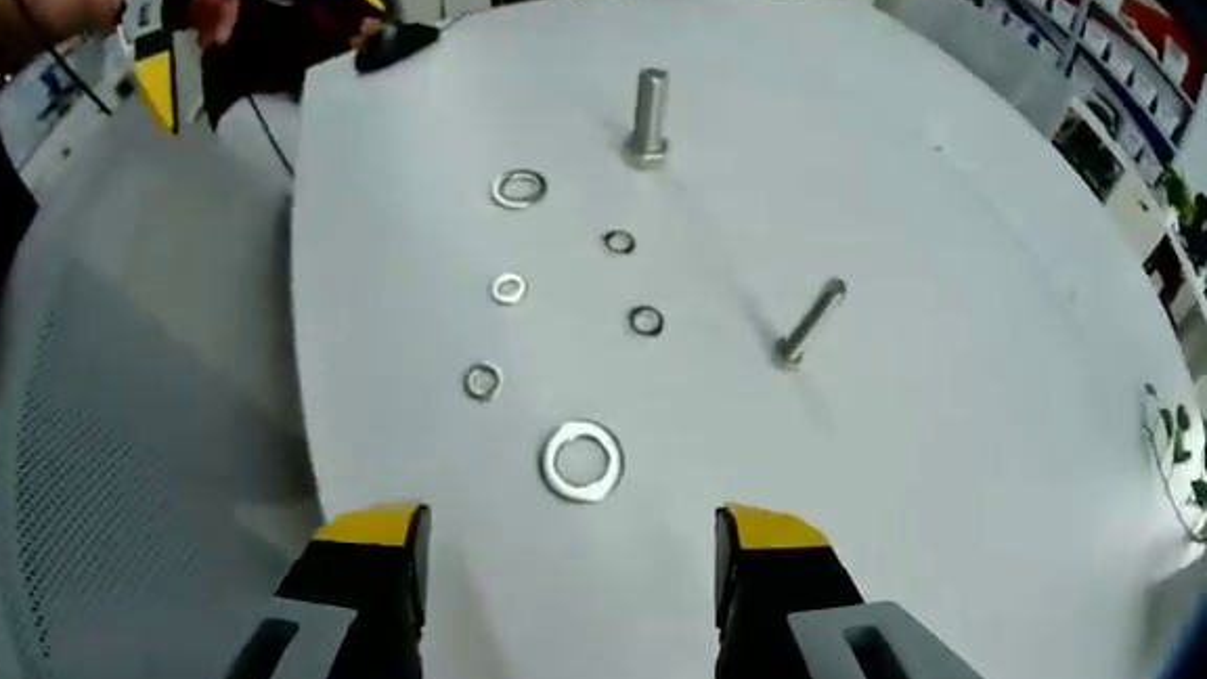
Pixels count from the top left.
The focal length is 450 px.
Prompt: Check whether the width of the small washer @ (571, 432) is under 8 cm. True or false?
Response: True

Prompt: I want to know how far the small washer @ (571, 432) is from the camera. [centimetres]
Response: 18.5 cm

